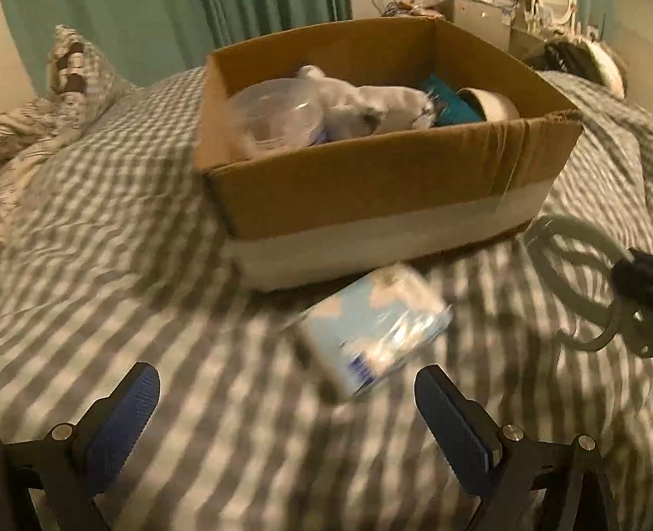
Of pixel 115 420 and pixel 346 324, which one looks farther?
pixel 346 324

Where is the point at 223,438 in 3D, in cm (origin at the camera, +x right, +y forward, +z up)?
(-4.3, 11.7, -7.7)

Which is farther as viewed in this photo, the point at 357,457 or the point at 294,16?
the point at 294,16

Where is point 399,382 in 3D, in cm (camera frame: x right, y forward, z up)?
(4.1, 15.7, -6.2)

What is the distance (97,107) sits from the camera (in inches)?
15.48

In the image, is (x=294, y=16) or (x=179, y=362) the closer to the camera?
(x=179, y=362)

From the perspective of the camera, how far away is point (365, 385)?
0.14 m

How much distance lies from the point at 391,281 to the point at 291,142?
10.2 cm

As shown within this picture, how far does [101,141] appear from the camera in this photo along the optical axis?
0.28 m

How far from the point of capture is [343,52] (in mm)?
235

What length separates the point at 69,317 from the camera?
119 millimetres

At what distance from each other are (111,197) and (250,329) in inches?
8.08

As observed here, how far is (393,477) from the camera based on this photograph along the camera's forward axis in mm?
123

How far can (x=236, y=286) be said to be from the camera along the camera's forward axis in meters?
0.19

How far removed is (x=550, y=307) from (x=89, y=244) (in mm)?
334

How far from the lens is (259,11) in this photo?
59.71 inches

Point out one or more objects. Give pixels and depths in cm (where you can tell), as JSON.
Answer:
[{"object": "open cardboard box", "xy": [363, 184], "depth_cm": 12.6}, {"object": "light blue packet", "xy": [374, 327], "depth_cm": 15.6}, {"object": "clear plastic tub", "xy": [276, 114]}, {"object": "checked duvet", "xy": [96, 214], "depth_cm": 22.5}, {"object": "rumpled pillow", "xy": [71, 58], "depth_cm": 27.8}]

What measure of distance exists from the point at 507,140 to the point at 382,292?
104 millimetres
